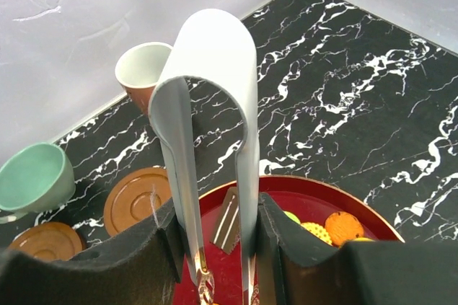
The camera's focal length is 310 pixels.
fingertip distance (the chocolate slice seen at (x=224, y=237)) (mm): 216
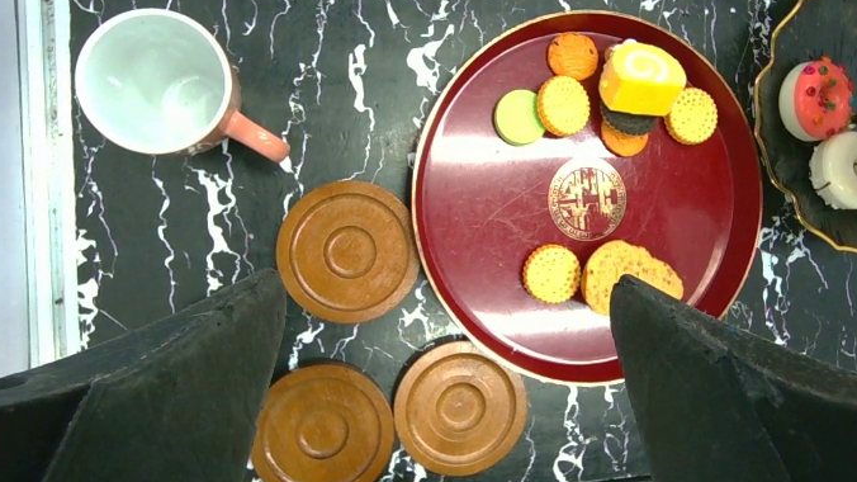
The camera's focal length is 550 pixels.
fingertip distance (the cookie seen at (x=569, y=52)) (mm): 348
